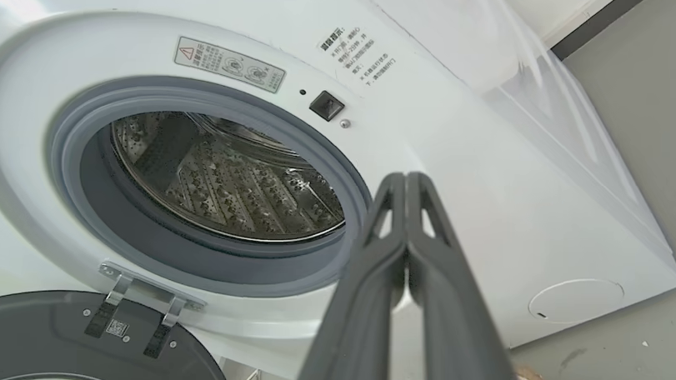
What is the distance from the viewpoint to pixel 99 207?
1.666 feet

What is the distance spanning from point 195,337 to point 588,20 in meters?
0.92

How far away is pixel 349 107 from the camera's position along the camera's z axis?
13.33 inches

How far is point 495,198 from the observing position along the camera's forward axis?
1.197 ft

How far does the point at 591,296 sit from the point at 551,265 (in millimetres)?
92

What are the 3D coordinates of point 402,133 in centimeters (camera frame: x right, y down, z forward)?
(5.1, -4.6, 32.5)

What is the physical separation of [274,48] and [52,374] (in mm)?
477

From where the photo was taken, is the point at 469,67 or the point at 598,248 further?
the point at 598,248

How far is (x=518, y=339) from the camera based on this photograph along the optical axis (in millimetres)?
564

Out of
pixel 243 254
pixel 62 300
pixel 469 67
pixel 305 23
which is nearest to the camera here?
pixel 305 23

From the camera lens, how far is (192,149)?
774 mm

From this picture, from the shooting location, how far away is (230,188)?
77.8cm

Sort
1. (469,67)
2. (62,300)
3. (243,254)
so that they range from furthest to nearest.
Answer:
(243,254) > (62,300) > (469,67)

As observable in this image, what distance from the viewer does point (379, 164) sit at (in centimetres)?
38.0

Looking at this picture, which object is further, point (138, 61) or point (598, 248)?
point (598, 248)

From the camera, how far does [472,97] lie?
0.957 ft

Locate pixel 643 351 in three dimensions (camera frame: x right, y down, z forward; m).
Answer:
(0.372, 0.201, 0.459)

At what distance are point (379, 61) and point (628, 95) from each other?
61.7cm

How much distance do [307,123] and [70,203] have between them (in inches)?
12.10

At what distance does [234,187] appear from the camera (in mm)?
780

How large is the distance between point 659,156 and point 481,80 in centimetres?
43.9

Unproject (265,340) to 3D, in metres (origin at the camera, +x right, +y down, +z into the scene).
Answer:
(-0.105, 0.222, 0.644)

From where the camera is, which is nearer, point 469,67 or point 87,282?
point 469,67
